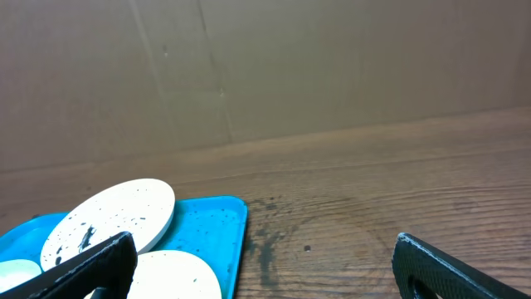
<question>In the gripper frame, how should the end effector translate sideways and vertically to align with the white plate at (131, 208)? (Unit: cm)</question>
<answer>21.7 cm to the left, then 19.9 cm down</answer>
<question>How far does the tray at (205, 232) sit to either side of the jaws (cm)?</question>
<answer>8.2 cm to the left</answer>
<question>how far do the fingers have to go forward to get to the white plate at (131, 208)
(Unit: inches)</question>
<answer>11.2 in</answer>
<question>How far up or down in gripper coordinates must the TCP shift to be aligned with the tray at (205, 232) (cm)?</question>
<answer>19.2 cm down</answer>
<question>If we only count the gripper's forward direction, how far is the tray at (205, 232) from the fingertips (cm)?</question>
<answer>22.0 cm</answer>
